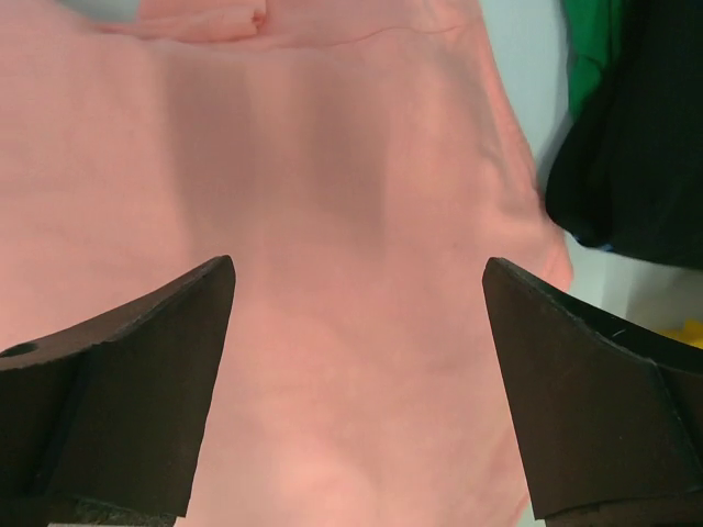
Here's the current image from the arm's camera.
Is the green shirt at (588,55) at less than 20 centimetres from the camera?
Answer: no
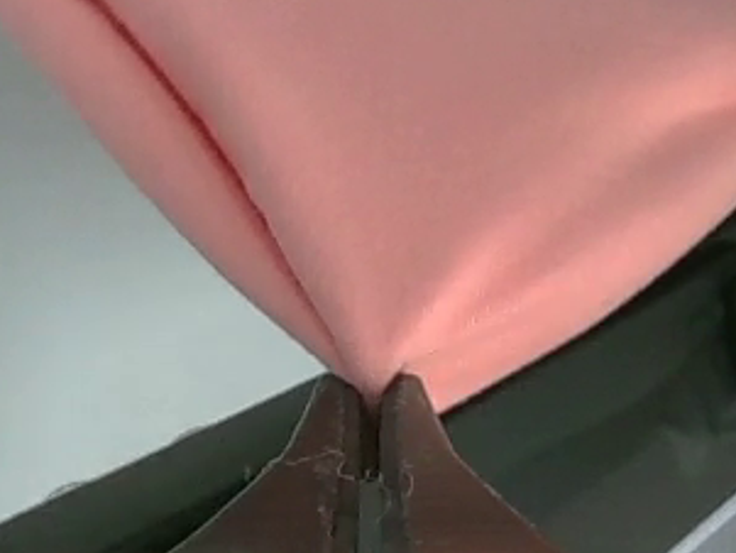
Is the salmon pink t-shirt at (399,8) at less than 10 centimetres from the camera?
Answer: no
